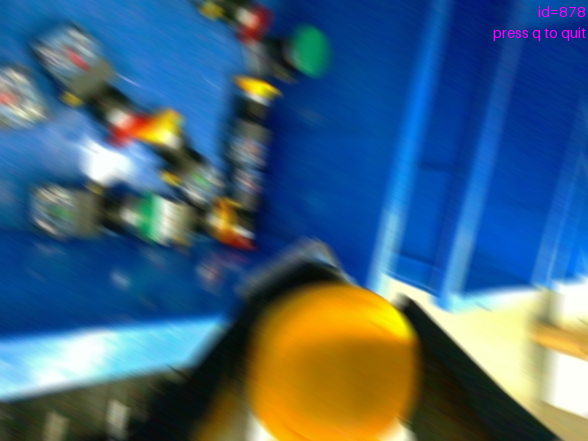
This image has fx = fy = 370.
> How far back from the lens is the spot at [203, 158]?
12.3 inches
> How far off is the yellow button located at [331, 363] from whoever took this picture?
3.0 inches
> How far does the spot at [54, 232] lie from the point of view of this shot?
9.6 inches
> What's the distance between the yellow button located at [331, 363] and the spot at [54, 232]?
9.4 inches
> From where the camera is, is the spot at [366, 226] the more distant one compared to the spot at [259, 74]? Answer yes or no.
No
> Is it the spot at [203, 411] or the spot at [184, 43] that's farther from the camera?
The spot at [184, 43]
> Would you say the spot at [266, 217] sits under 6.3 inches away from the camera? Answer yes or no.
No
